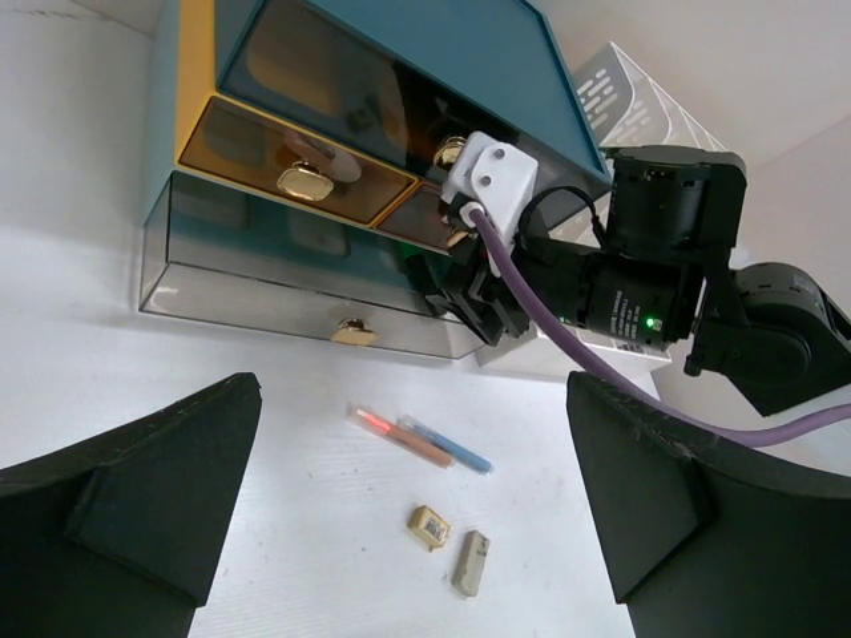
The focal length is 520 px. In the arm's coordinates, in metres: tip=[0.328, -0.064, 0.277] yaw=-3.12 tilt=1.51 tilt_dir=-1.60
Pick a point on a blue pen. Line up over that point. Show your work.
Blue pen: pixel (466, 457)
Going straight down, the gripper lands at: (147, 546)
Error right in the picture ≈ 0.269 m
Error up in the picture ≈ 0.118 m
Picture right, in the arm's axes = (cos(yaw), sin(yaw)) = (cos(-3.12), sin(-3.12)) = (-1.000, -0.022)
Picture up, in the arm's axes = (-sin(yaw), cos(yaw)) = (0.022, -1.000)
Move = error right × picture right + error up × picture up = 0.269 × (-1.000, -0.022) + 0.118 × (0.022, -1.000) = (-0.266, -0.124) m
New position = tip + move = (0.328, -0.064) + (-0.266, -0.124) = (0.062, -0.188) m
Length of the move = √((-0.266)² + (-0.124)²) = 0.293 m
Already lined up (within 0.02 m)? 0.293 ≥ 0.02, so no
